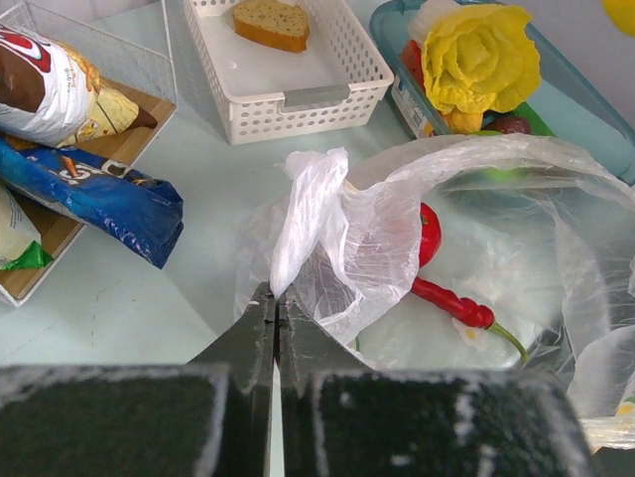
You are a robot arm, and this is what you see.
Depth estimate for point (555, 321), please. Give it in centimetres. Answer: 48.5 centimetres
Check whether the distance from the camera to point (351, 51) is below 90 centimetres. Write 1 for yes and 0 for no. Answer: 1
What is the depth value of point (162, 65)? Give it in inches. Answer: 22.5 inches
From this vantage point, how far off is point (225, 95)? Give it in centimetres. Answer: 45.0 centimetres
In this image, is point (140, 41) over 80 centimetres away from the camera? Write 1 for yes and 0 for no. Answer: 0
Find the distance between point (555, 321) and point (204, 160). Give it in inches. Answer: 17.1 inches
